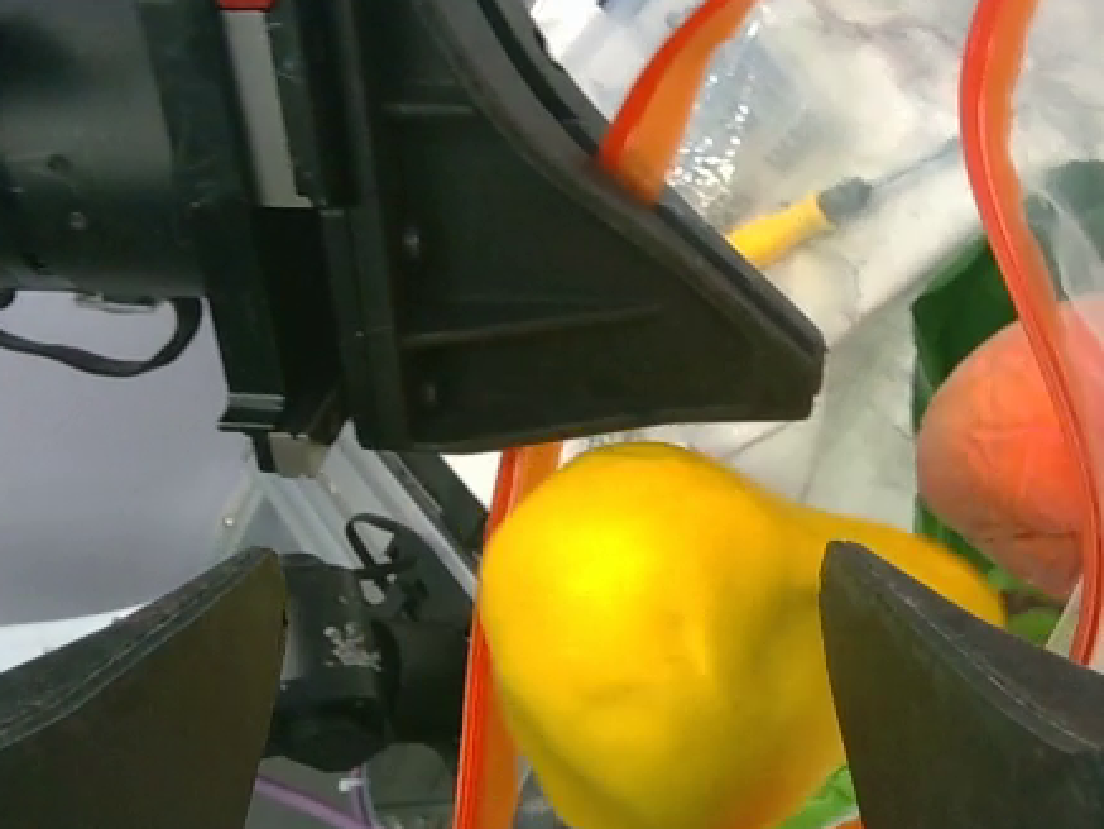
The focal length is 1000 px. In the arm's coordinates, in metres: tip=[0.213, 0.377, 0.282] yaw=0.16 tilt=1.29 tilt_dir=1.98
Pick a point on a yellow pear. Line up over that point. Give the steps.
Yellow pear: pixel (668, 650)
Spot straight below the gripper: (574, 573)
Offset right in the image ≈ 0.011 m
Offset up in the image ≈ -0.012 m
Image right, in the arm's axes = (cos(yaw), sin(yaw)) = (cos(0.16), sin(0.16)) = (0.987, 0.159)
Image up, in the arm's axes = (-sin(yaw), cos(yaw)) = (-0.159, 0.987)
Move = offset right × image right + offset up × image up = 0.011 × (0.987, 0.159) + (-0.012) × (-0.159, 0.987) = (0.013, -0.010) m
New position = tip + move = (0.213, 0.377) + (0.013, -0.010) = (0.226, 0.367) m
Distance to move = √(0.013² + (-0.010)²) = 0.016 m
Lined up before moving (within 0.02 m)? 0.016 < 0.02, so yes
